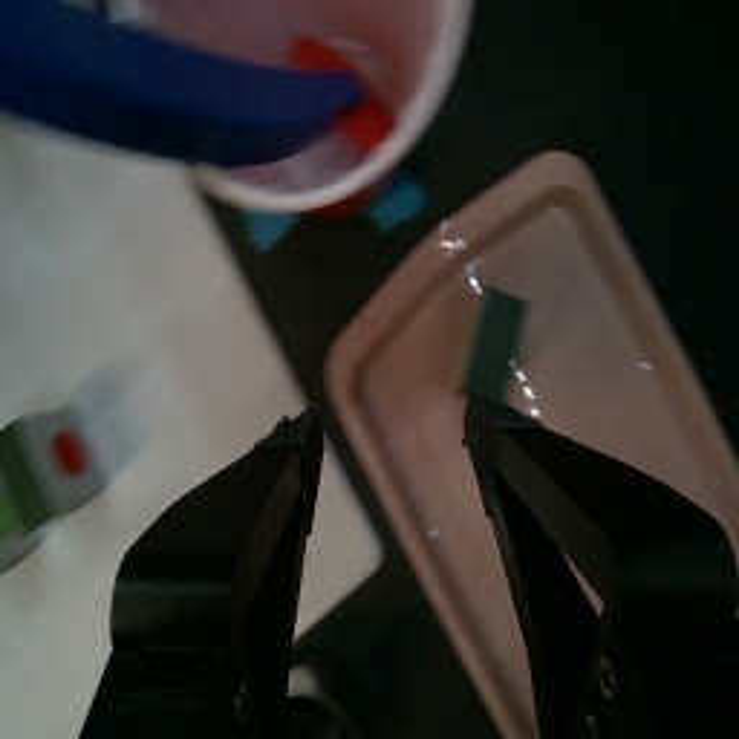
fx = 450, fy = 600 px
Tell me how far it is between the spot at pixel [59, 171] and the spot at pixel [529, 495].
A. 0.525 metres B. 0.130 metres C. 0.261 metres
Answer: C
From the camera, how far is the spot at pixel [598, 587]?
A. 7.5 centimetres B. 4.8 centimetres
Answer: A
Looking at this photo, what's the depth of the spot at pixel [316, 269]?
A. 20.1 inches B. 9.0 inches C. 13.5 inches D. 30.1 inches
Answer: B
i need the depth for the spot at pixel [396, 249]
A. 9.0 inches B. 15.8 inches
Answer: A
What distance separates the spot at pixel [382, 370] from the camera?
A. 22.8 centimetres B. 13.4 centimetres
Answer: A
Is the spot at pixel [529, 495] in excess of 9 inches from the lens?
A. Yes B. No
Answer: B
